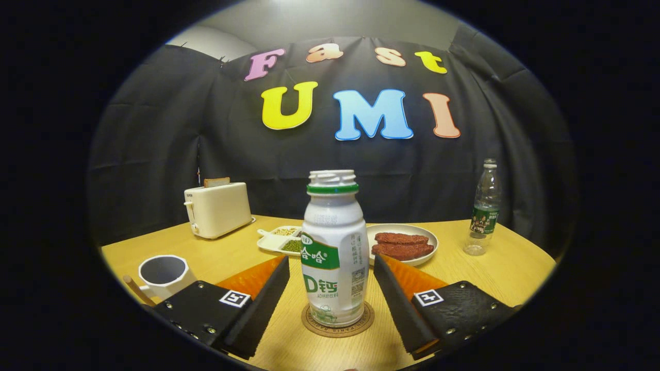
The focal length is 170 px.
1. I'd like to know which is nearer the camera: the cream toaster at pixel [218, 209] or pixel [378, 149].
the cream toaster at pixel [218, 209]
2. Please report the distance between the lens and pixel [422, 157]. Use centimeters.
67.8 cm
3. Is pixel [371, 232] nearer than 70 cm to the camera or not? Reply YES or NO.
YES
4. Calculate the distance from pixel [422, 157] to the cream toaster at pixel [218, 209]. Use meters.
0.849 m
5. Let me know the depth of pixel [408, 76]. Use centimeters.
62.6 cm
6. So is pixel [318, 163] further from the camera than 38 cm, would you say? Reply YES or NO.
YES
